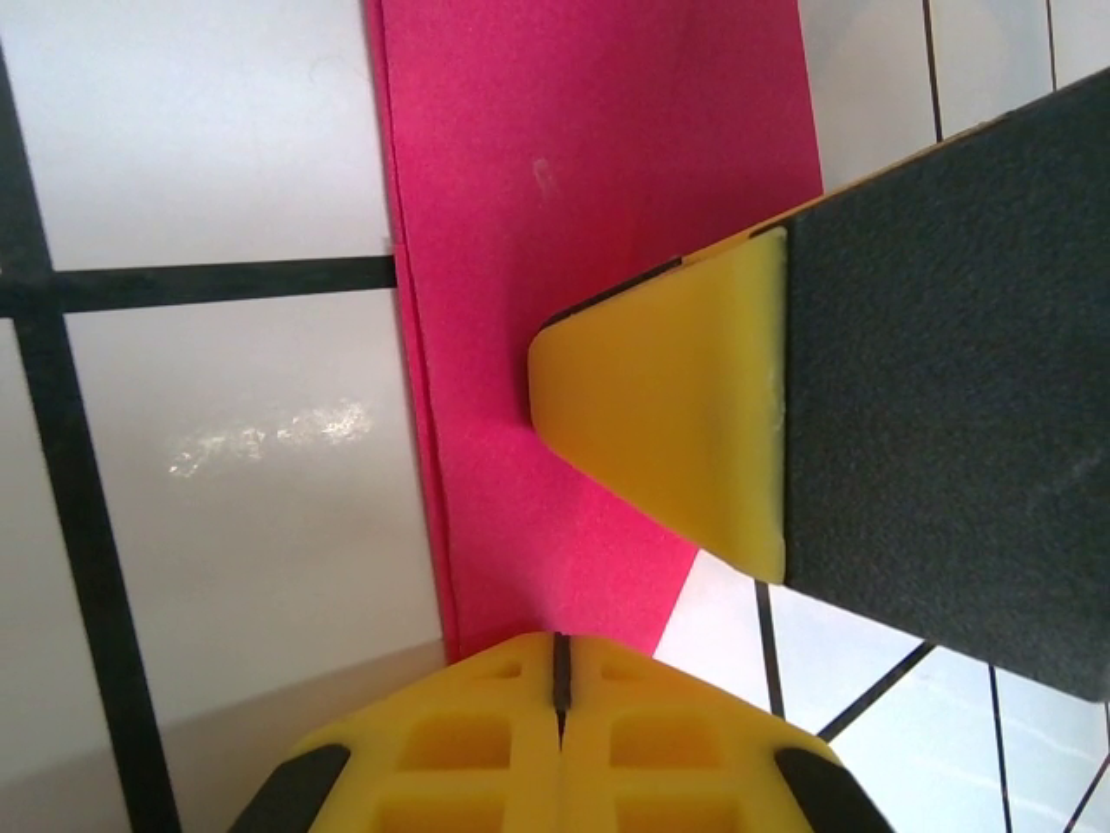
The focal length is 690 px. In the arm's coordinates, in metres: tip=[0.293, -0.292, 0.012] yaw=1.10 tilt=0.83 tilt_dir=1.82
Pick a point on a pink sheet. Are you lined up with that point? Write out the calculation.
Pink sheet: pixel (576, 143)
Where the gripper would land if it went straight down: (541, 662)
Error right in the picture: about 0.005 m
Error up in the picture: about 0.077 m
Picture right, in the arm's axes = (cos(yaw), sin(yaw)) = (cos(1.10), sin(1.10)) = (0.454, 0.891)
Picture up, in the arm's axes = (-sin(yaw), cos(yaw)) = (-0.891, 0.454)
Move = error right * picture right + error up * picture up = 0.005 * (0.454, 0.891) + 0.077 * (-0.891, 0.454) = (-0.066, 0.039) m
Target = tip + move = (0.293, -0.292) + (-0.066, 0.039) = (0.227, -0.253) m
Distance to move = sqrt((-0.066)^2 + 0.039^2) = 0.077 m
Lined up (within 0.02 m)? 0.077 >= 0.02, so no
